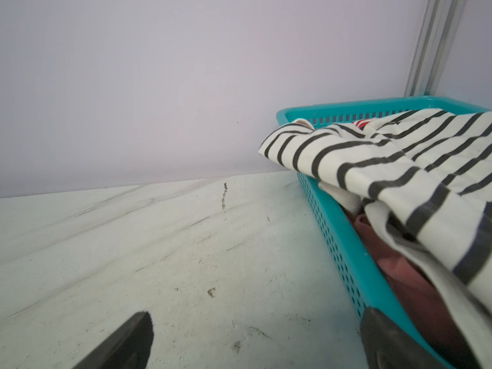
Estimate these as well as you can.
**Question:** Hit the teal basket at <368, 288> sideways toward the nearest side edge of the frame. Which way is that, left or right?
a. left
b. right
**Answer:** b

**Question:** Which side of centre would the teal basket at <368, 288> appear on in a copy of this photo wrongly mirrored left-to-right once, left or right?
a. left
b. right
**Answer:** a

